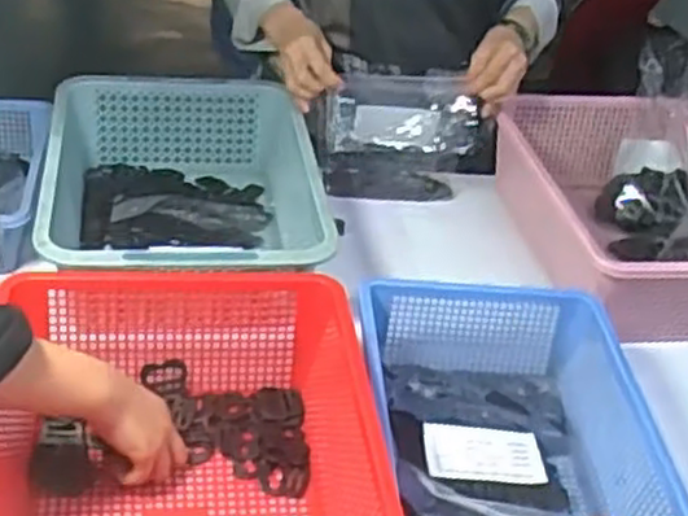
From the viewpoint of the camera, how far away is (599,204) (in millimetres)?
1253

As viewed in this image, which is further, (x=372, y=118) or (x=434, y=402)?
(x=372, y=118)

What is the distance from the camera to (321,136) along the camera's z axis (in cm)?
117.5

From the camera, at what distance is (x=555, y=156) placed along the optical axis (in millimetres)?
1270

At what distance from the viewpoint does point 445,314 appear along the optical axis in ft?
3.117

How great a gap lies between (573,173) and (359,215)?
11.99 inches

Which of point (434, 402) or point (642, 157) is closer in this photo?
point (434, 402)

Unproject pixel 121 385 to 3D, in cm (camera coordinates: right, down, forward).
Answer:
(-17.7, 10.1, 73.2)

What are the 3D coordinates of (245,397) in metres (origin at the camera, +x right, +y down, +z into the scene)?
(-0.095, 0.134, 0.890)

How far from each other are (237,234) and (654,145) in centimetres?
57.7

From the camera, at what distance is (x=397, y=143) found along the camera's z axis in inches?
47.57

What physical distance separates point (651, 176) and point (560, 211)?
25.6 centimetres

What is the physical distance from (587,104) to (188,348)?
2.182 ft

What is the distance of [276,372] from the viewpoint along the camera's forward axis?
893 mm

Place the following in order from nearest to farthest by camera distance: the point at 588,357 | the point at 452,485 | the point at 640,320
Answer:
the point at 452,485 < the point at 588,357 < the point at 640,320

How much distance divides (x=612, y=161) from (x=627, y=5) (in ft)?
1.843

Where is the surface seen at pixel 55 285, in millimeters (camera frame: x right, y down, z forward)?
(-264, 26, 838)

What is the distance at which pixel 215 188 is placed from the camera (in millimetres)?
1238

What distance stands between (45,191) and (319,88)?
0.367 meters

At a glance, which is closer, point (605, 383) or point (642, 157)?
point (605, 383)

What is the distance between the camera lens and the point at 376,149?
121.7cm

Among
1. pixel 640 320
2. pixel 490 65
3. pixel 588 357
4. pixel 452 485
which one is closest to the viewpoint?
pixel 452 485

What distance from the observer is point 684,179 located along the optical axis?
120.0 cm
